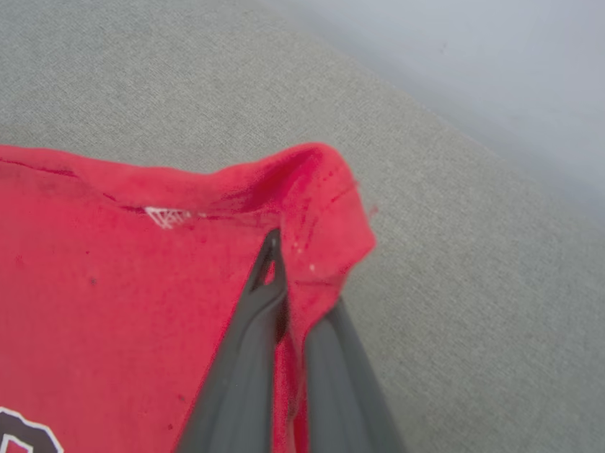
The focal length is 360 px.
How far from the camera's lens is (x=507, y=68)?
412mm

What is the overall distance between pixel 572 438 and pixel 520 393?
4.3cm

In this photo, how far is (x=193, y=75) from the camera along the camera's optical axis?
303mm

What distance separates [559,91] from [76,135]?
1.615 ft

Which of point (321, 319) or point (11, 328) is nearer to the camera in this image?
point (321, 319)

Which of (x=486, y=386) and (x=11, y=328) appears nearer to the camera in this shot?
(x=11, y=328)

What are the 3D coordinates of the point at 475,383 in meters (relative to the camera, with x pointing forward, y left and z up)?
(0.234, -0.112, -0.102)

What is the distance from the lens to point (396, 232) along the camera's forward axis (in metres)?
0.268

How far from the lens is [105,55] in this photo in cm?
30.0

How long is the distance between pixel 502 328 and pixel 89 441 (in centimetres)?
26.4

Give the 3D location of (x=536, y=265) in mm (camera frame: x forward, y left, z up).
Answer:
(278, -180, -30)

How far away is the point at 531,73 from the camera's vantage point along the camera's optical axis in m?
0.402

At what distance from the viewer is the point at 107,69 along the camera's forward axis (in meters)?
0.293

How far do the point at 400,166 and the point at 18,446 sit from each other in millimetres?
307

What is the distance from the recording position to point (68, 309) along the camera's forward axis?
0.196 m

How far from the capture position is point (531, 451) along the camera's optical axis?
224mm

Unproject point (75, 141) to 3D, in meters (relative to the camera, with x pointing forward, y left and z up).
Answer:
(0.262, 0.177, 0.067)

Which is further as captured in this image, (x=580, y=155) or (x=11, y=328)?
(x=580, y=155)

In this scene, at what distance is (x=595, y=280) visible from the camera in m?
0.283

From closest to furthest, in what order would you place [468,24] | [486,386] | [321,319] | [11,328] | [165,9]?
[321,319], [11,328], [486,386], [165,9], [468,24]

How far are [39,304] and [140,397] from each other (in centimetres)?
8.3

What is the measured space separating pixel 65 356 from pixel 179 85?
0.737ft

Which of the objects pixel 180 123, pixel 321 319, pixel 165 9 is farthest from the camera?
pixel 165 9
